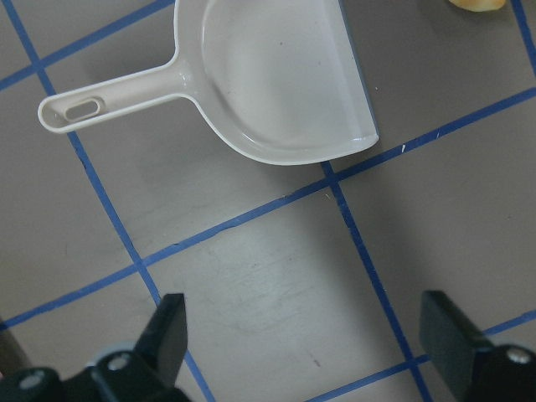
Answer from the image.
Prompt: how far ahead along the gripper direction is the dustpan handle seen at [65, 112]
No need to be exact.
Response: 200 mm

Prompt: Sideways and up-down adjustment to point the claw at the dustpan handle? No need to be exact.
Response: left by 200 mm, up by 76 mm

